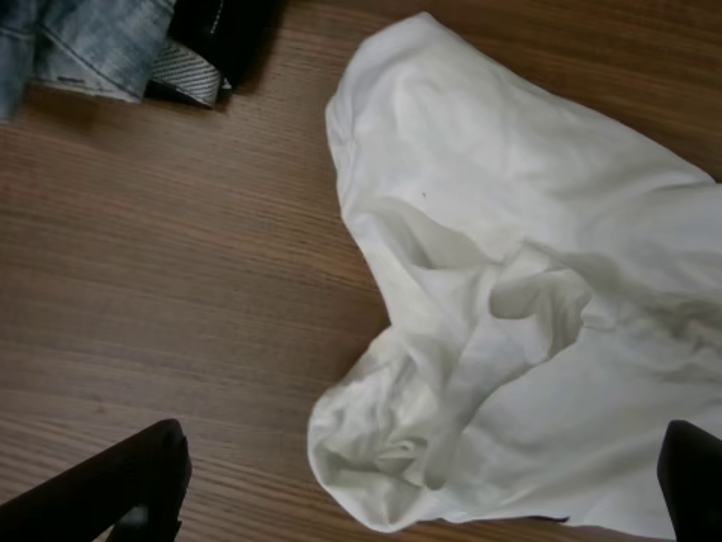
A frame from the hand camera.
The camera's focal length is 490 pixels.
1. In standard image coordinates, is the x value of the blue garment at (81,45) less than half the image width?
Yes.
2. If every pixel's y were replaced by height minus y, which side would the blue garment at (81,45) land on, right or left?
Left.
